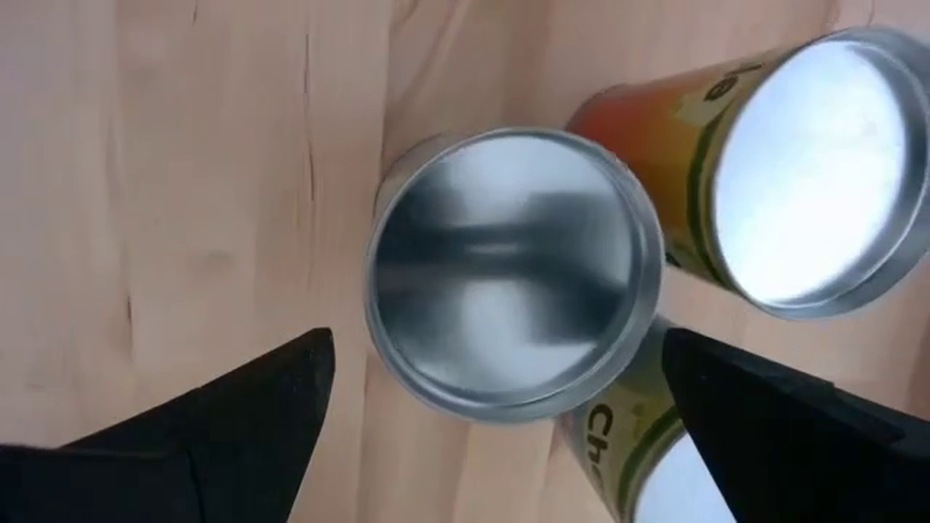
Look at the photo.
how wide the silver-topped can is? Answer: The real width of the silver-topped can is roughly 66 mm.
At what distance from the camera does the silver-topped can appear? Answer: The distance from the camera to the silver-topped can is 103 mm.
